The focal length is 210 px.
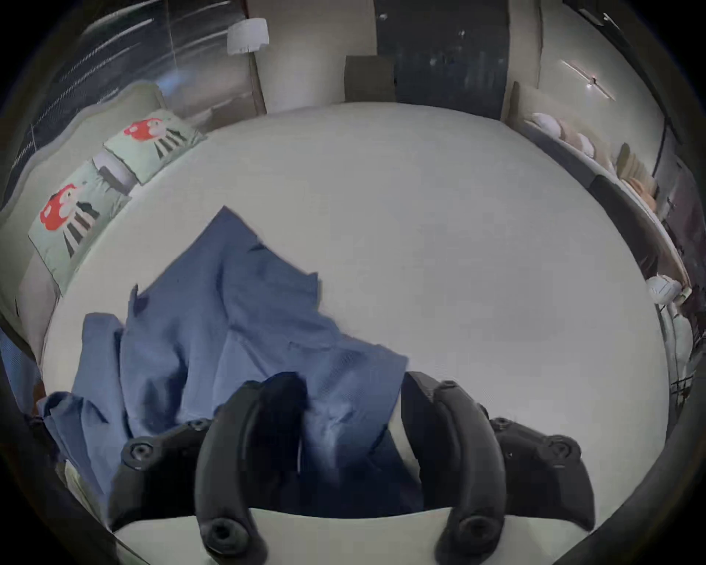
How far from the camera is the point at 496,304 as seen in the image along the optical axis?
13.0 cm

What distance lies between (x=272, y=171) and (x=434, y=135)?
0.34 meters

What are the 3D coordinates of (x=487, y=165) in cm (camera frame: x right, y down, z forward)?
(22.8, -20.1, 27.1)

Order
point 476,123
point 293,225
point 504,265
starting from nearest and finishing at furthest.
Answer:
point 504,265, point 293,225, point 476,123

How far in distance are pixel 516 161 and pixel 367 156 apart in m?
0.33

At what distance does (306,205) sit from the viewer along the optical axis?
208 millimetres

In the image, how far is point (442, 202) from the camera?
201 millimetres

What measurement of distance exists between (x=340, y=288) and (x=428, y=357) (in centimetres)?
7.4

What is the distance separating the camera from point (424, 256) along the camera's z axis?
0.517 feet

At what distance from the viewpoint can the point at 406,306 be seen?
0.13 metres

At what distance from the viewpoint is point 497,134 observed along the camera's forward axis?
0.44 m

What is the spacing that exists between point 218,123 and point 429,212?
7.139 ft

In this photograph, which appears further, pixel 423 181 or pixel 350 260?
pixel 423 181

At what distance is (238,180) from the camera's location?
0.903 feet

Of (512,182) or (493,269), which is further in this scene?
(512,182)

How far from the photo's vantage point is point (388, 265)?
155 millimetres

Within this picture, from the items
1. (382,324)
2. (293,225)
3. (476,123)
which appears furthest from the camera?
(476,123)

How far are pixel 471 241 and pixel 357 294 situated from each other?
115 millimetres

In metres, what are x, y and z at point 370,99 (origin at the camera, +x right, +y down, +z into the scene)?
(0.125, -1.334, 1.129)

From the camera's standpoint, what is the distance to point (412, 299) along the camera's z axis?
13.7 centimetres

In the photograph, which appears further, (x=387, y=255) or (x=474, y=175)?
(x=474, y=175)

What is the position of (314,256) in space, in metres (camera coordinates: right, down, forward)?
(-0.031, -0.022, 0.164)

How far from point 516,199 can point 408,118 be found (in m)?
0.45
